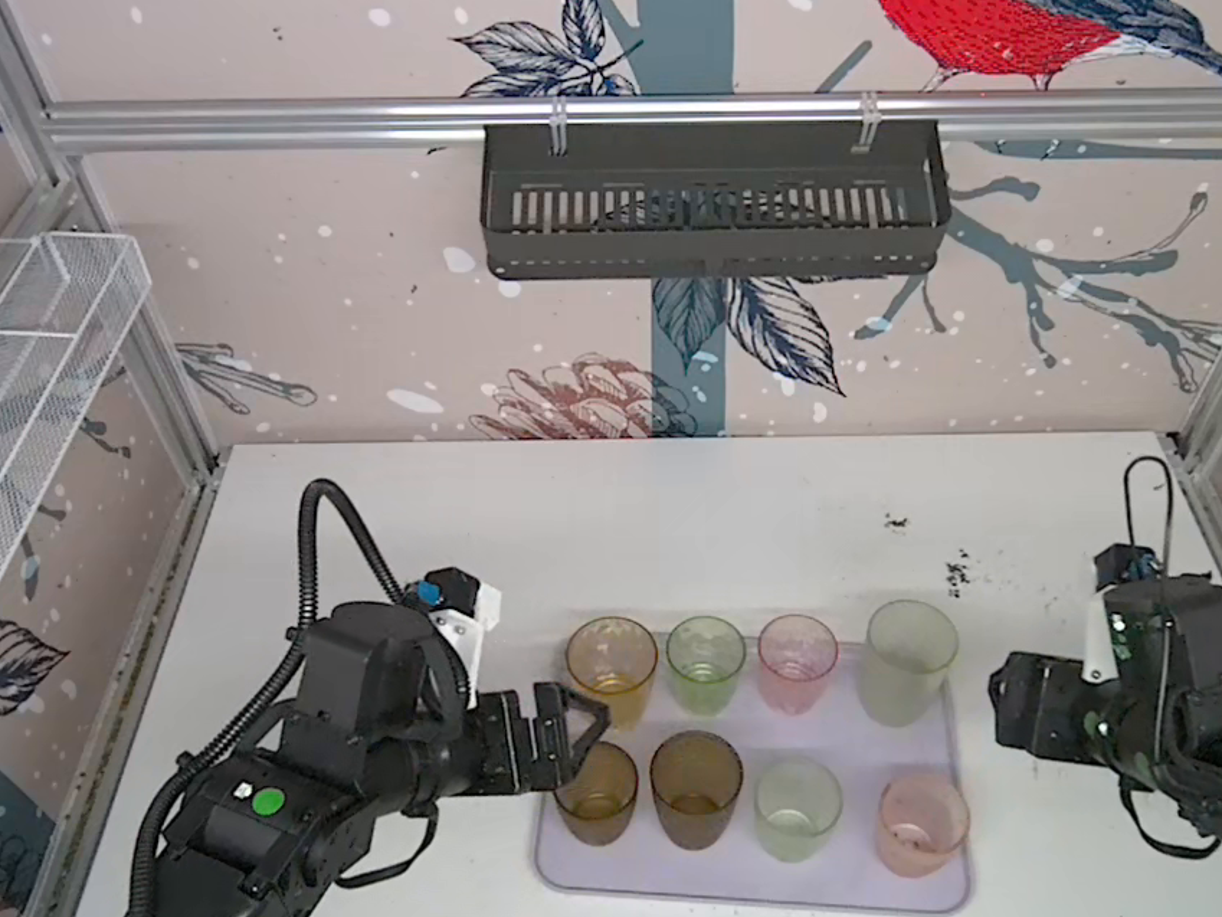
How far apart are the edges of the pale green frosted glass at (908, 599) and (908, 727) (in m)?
0.14
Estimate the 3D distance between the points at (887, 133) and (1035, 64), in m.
0.15
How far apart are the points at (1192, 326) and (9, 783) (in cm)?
126.8
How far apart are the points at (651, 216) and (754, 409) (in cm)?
27.1
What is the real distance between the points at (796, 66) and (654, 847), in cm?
70.7
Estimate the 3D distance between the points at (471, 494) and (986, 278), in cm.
62.0
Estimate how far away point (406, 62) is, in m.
0.92
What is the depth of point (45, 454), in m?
0.80
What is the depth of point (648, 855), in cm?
91.2
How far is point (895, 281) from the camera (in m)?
1.12
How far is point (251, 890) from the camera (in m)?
0.49
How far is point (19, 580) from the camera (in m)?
0.95
